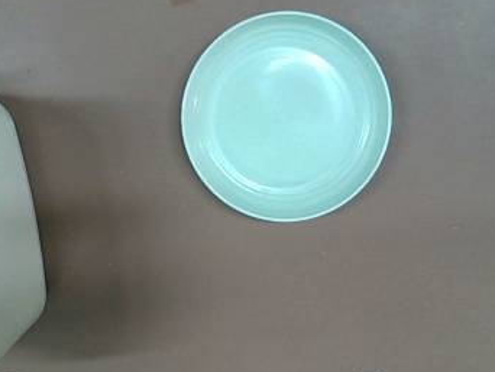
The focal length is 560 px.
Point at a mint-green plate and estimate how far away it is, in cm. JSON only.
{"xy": [287, 102], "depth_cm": 54.5}
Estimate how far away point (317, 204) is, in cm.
55.2
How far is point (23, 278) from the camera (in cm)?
51.4
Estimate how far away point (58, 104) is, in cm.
56.2
